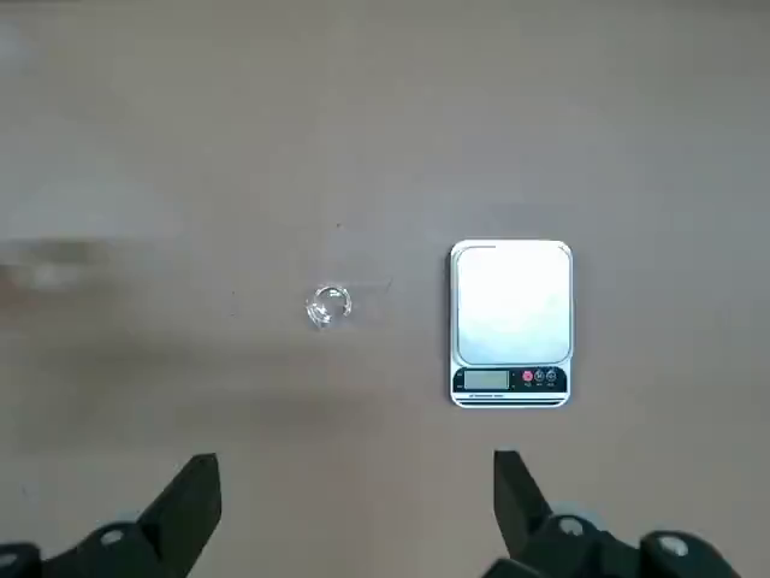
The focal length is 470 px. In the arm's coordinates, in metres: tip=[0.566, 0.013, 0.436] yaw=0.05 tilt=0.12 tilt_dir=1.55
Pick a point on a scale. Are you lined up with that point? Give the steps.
Scale: pixel (509, 285)
Going straight down, the gripper lands at: (378, 335)
Offset right in the picture ≈ 0.156 m
Offset up in the picture ≈ 0.059 m
Picture right, in the arm's axes = (cos(yaw), sin(yaw)) = (cos(0.05), sin(0.05)) = (0.999, 0.050)
Picture up, in the arm's axes = (-sin(yaw), cos(yaw)) = (-0.050, 0.999)
Move = offset right · picture right + offset up · picture up = 0.156 · (0.999, 0.050) + 0.059 · (-0.050, 0.999) = (0.153, 0.067) m
Goal = tip + move = (0.566, 0.013) + (0.153, 0.067) = (0.719, 0.080) m
Length of the move = √(0.153² + 0.067²) = 0.167 m
Lined up (within 0.02 m)? 0.167 ≥ 0.02, so no
